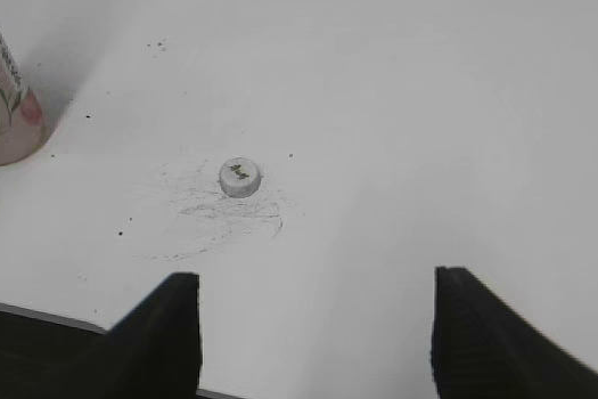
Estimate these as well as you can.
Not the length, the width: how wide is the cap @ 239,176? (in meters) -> 0.031 m.
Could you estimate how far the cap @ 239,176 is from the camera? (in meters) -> 0.416 m.
